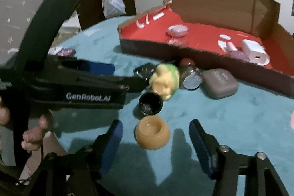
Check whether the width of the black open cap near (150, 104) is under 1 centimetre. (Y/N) N
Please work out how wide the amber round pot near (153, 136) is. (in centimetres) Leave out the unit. 3.6
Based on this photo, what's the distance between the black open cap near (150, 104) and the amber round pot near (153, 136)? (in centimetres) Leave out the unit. 3.8
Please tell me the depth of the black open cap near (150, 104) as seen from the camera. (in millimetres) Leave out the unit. 150
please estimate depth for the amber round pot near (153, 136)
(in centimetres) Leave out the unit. 12.5
